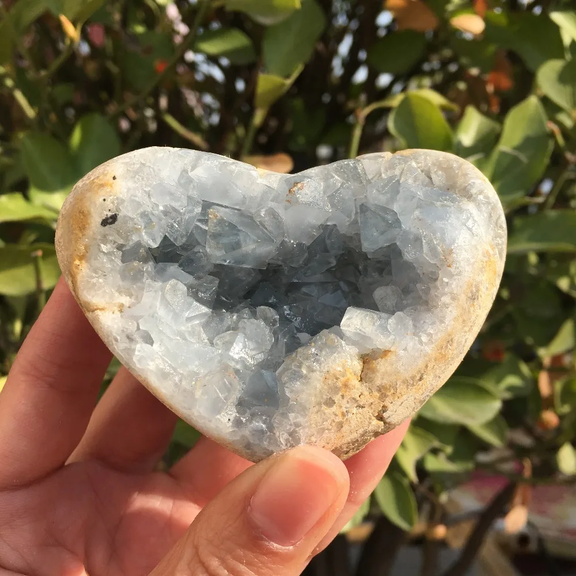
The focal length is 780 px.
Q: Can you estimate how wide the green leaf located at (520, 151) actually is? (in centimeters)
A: roughly 2.2 centimetres
